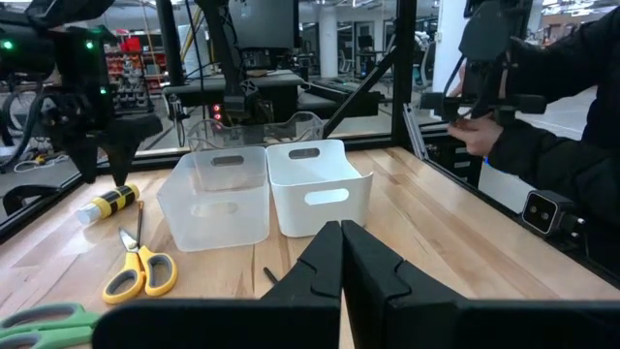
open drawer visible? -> No
Give a pixel on a white tray, and its distance along the optical axis in cm. -> (318,184), 39.6 cm
